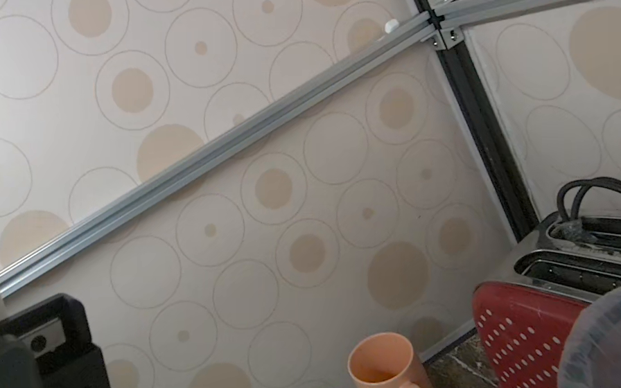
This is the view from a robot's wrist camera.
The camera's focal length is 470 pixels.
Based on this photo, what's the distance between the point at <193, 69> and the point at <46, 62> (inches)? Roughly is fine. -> 8 in
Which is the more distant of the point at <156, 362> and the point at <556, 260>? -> The point at <156, 362>
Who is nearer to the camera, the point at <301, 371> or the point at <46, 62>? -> The point at <46, 62>
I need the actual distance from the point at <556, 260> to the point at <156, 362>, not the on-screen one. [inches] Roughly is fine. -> 21 in
